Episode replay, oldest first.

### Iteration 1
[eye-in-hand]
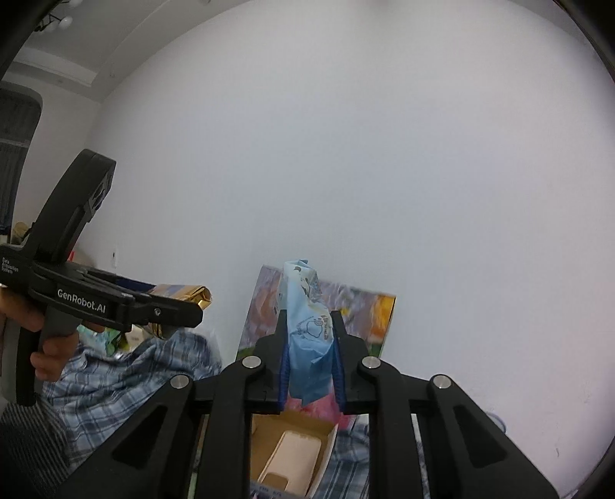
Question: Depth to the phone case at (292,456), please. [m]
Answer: 0.278 m

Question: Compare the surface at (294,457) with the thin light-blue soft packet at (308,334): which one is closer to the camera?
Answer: the thin light-blue soft packet at (308,334)

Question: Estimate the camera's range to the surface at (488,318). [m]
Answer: 0.358 m


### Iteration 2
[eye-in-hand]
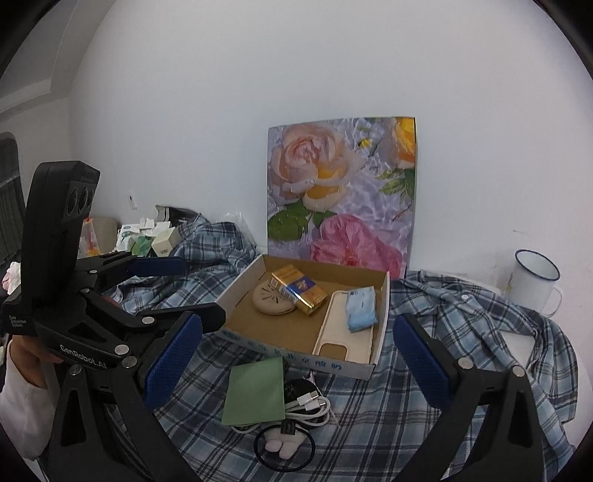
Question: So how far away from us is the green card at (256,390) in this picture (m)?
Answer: 0.207 m

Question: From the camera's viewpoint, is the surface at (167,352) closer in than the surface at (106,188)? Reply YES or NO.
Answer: YES

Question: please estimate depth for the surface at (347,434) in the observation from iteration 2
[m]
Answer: 0.165 m

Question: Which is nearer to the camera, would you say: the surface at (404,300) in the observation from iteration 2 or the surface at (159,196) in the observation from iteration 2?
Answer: the surface at (404,300) in the observation from iteration 2

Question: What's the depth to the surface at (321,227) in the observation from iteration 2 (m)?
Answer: 0.421 m

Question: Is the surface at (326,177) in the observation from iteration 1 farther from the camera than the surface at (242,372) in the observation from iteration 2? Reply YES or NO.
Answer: YES

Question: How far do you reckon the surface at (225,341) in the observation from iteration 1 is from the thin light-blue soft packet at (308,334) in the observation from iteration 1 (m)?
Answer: 0.533 m

